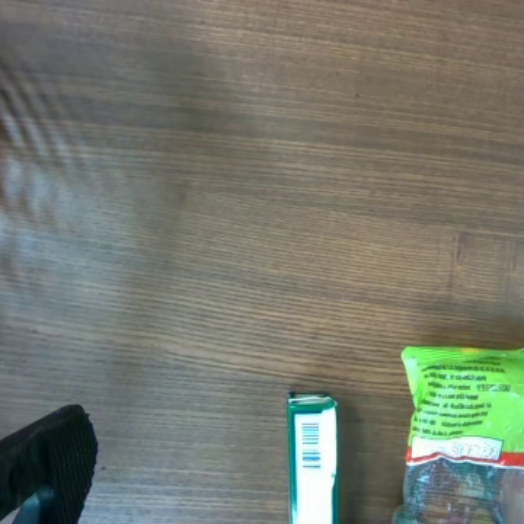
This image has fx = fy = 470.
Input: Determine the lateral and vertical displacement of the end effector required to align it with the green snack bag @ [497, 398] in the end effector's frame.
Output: right: 8.5 cm, then down: 9.6 cm
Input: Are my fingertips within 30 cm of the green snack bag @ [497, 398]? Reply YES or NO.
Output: YES
